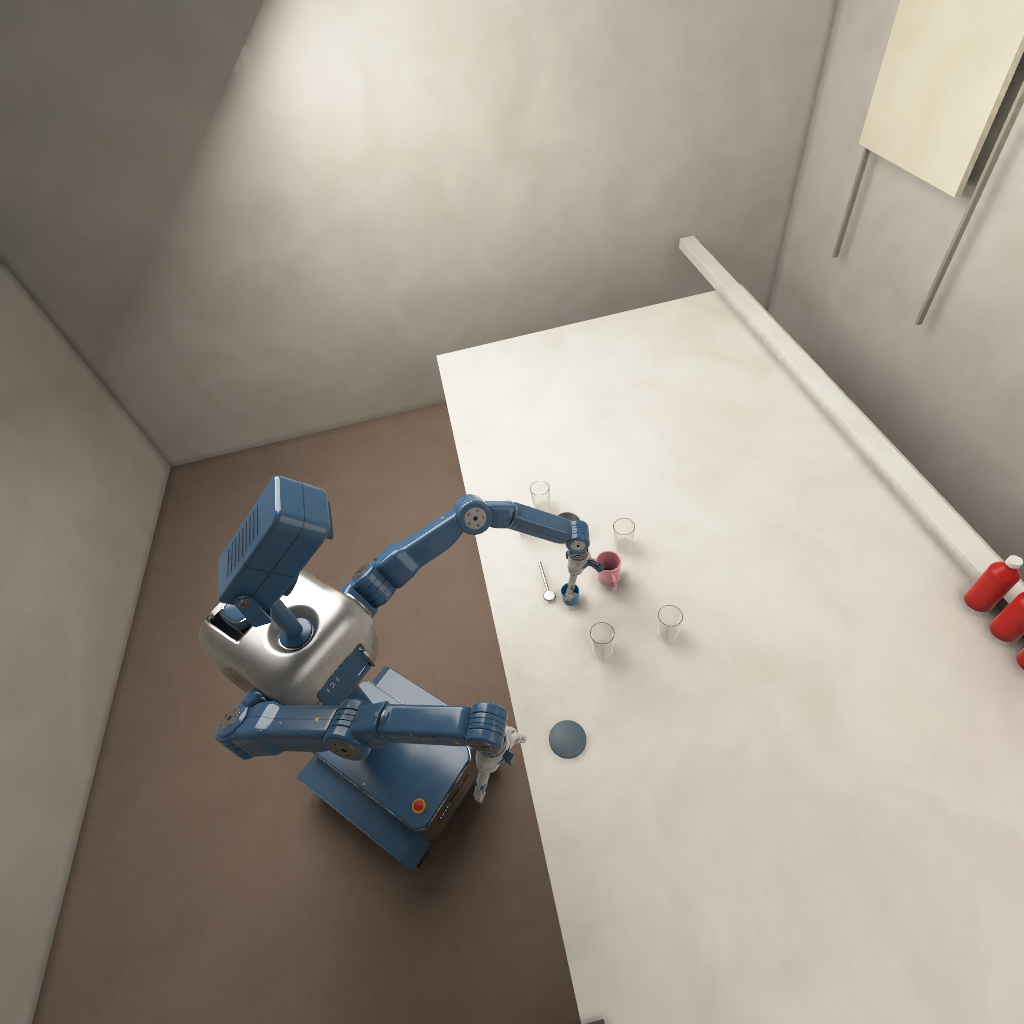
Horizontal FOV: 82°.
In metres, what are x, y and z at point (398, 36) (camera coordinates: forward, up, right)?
(2.424, 1.963, -0.469)

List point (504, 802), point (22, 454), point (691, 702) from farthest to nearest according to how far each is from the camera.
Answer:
point (22, 454) → point (504, 802) → point (691, 702)

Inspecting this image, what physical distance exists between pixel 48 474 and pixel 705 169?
11.676 ft

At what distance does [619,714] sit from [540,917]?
2.903 ft

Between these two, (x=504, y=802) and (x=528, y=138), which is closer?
(x=504, y=802)

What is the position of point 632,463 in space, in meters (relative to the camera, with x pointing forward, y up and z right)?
(2.304, 0.190, 0.473)

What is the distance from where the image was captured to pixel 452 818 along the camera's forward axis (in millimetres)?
2234

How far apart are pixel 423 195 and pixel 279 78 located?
738 mm

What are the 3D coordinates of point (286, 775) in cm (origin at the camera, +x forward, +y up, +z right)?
(241.9, -108.6, -92.9)

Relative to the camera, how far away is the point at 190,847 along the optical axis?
228.8 cm

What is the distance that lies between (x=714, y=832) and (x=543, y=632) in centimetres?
71.4

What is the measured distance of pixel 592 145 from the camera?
288.3 centimetres

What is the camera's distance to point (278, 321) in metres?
3.212

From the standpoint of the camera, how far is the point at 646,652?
1.797 m

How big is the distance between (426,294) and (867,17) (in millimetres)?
2323

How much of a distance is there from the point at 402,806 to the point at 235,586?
49.87 inches

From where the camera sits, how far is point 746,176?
10.349 ft

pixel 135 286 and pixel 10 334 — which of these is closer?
pixel 10 334

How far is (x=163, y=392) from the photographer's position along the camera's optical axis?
338.2 centimetres

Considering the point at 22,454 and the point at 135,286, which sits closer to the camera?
the point at 22,454

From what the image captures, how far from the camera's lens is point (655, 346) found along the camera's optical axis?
9.058 ft

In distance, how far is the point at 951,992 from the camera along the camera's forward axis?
1.231 metres

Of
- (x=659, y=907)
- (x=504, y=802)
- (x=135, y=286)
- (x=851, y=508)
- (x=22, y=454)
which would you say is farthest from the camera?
(x=135, y=286)
